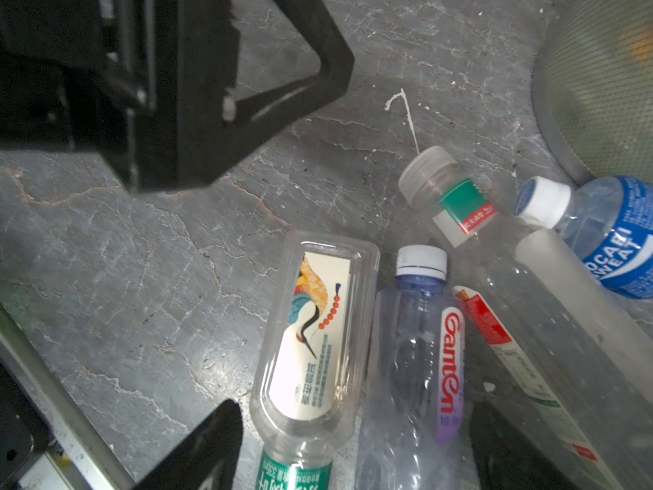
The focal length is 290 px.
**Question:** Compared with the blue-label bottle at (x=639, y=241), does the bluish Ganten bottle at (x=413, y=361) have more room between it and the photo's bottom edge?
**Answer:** no

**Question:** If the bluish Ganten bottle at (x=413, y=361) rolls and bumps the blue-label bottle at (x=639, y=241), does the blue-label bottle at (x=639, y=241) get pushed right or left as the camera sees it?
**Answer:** right

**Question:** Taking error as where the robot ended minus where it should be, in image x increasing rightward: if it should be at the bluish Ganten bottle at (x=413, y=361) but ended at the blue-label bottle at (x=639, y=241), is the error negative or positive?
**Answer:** positive

